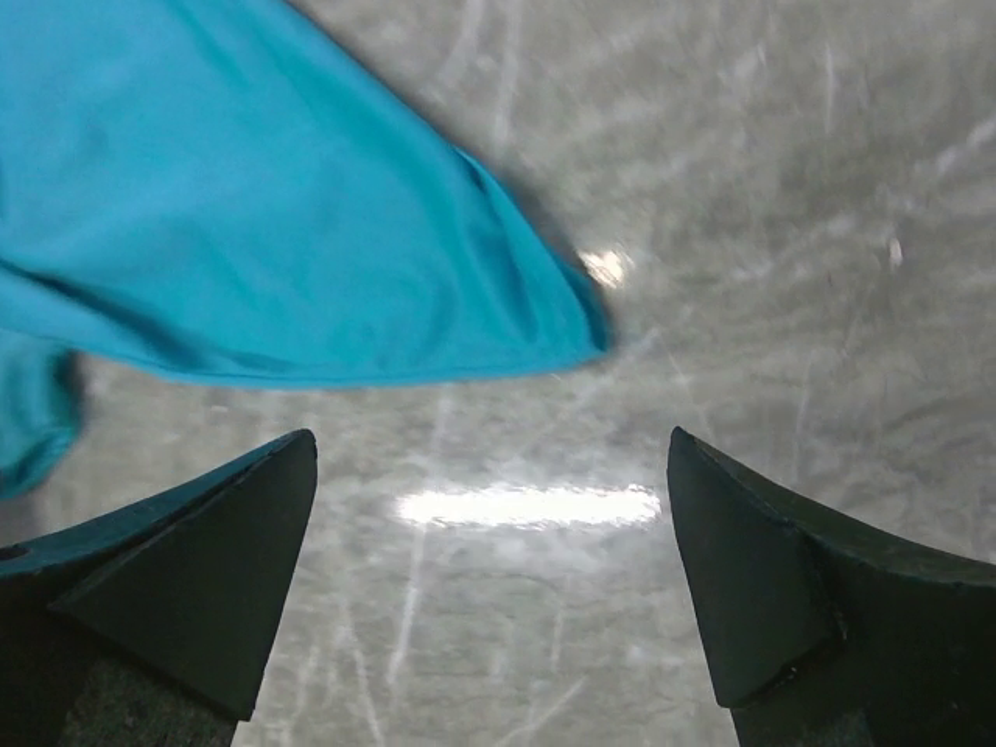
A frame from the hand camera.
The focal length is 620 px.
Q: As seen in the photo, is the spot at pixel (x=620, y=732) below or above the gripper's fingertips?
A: Below.
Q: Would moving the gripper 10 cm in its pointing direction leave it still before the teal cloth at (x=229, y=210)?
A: Yes.
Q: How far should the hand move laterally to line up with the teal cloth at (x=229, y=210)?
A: Left by 14.2 cm.
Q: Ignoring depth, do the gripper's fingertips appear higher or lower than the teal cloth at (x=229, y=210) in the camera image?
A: Lower.
